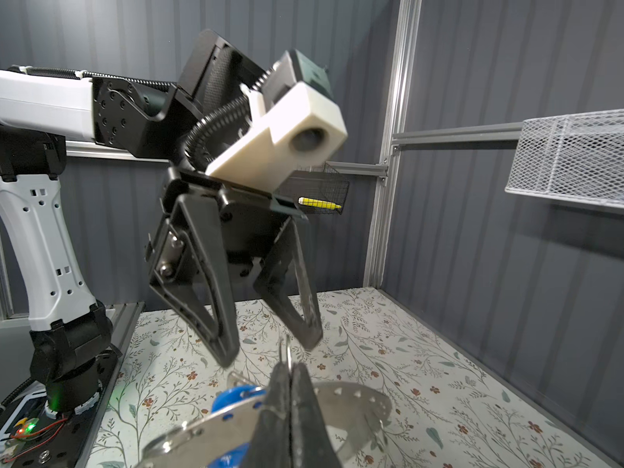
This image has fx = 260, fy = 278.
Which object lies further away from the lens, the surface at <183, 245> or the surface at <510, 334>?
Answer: The surface at <510, 334> is further.
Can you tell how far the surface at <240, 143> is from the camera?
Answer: It's about 14.9 centimetres away.
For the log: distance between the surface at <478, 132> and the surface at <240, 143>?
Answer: roughly 63.2 centimetres
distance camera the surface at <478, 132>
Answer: The depth is 60.6 centimetres.
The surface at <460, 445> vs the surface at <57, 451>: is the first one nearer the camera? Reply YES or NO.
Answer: NO
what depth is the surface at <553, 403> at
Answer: 52.5 centimetres from the camera.
